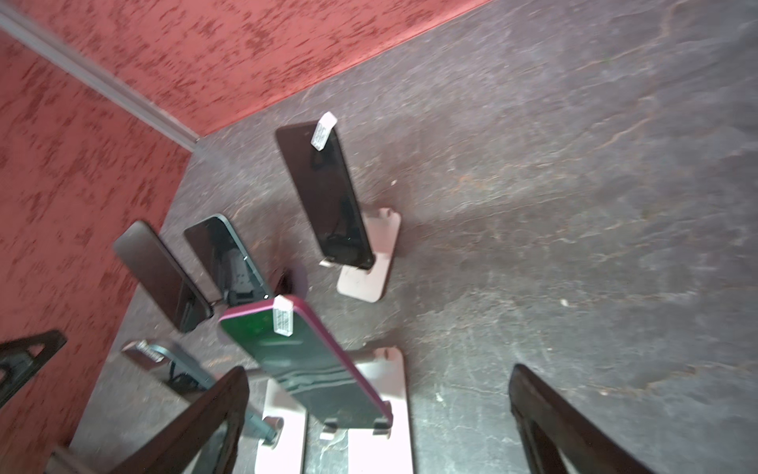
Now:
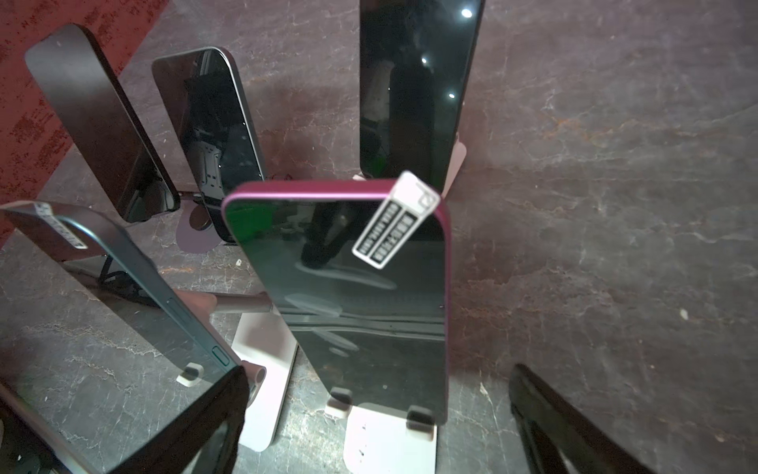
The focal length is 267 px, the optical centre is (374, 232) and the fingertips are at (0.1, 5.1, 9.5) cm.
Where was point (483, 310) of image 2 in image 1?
[430, 335]
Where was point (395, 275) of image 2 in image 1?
[301, 336]
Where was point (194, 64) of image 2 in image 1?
[206, 226]
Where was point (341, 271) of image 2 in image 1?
[279, 340]
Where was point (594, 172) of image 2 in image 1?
[488, 210]
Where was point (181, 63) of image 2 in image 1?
[199, 228]
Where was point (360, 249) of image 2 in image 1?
[279, 329]
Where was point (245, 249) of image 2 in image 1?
[239, 341]
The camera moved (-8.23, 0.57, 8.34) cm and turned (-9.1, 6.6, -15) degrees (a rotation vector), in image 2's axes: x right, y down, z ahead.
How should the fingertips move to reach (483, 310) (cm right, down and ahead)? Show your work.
Match in image 1: (430, 335)
Lens distortion: small
Without the rotation = (430, 335) rotated by (9.1, -6.6, 15) degrees = (376, 295)
Parallax in x = 376 - 483 = -107 px
Pixels from centre = 376 - 374 = 2 px
Depth = (focal length * move right - pixels from centre * move ahead) / parallax = (267 * (-8.23) - 2 * 8.34) / (-107) = (-2197.41 - 16.68) / (-107) = -2214.09 / (-107) = 20.7 cm
Right of the camera ≈ 8.5 cm
Down from the camera ≈ 5.6 cm
Offset = (right, down, depth) - fingertips = (8.5, 5.6, 20.7) - (0.1, 5.1, 9.5) = (8.4, 0.5, 11.2) cm
Is that point where the fingertips would close? no
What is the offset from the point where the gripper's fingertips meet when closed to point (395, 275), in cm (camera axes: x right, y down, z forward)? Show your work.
Match in image 1: (301, 336)
Lens distortion: small
Without the rotation = (301, 336) rotated by (9.1, -6.6, 15) degrees = (251, 267)
Parallax in x = 251 - 395 = -144 px
Pixels from centre = 251 - 374 = -123 px
Depth = (focal length * move right - pixels from centre * move ahead) / parallax = (267 * (-8.23) - (-123) * 8.34) / (-144) = (-2197.41 - (-1025.82)) / (-144) = -1171.59 / (-144) = 8.1 cm
Right of the camera = (x - centre x) * depth / focal length = (395 - 374) * 8.1 / 267 = 0.6 cm
Down from the camera = (y - centre y) * depth / focal length = (275 - 232) * 8.1 / 267 = 1.3 cm
Offset = (right, down, depth) - fingertips = (0.6, 1.3, 8.1) - (0.1, 5.1, 9.5) = (0.5, -3.8, -1.4) cm
Is that point where the fingertips would close? no
